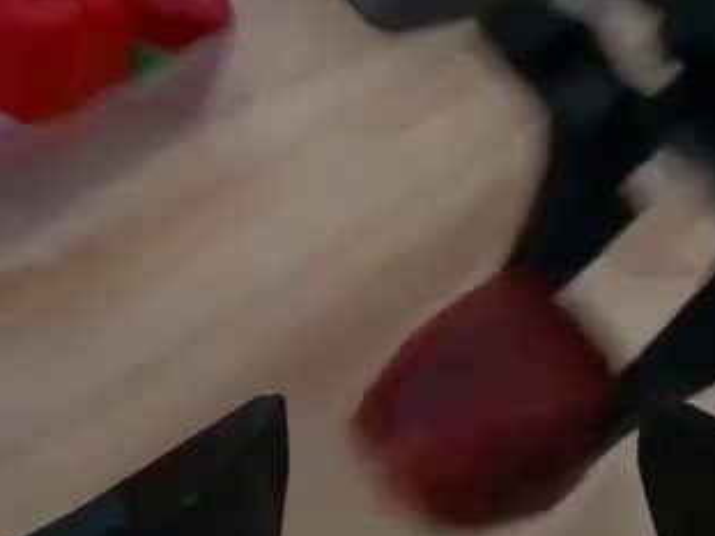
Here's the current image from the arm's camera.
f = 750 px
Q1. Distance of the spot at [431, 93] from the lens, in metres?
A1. 0.446 metres.

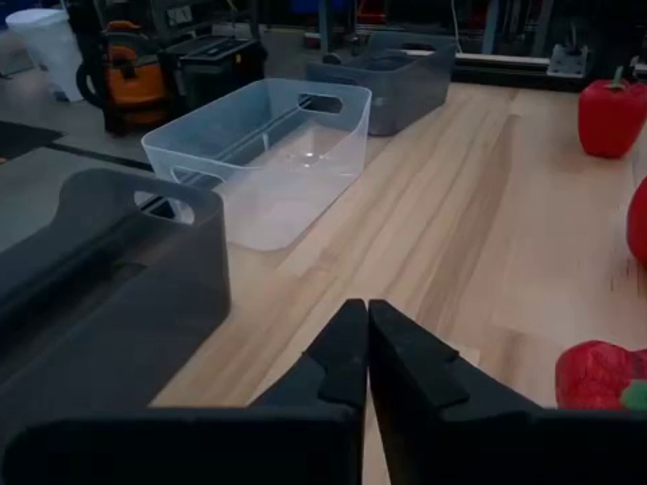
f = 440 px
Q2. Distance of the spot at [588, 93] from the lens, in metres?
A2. 0.435 metres.

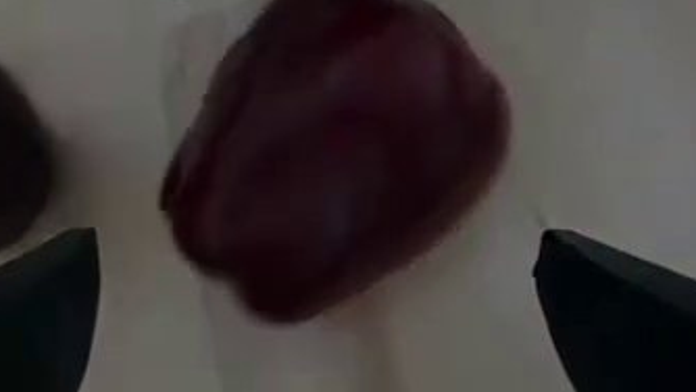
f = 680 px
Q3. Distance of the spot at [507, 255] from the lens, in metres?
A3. 0.189 metres.

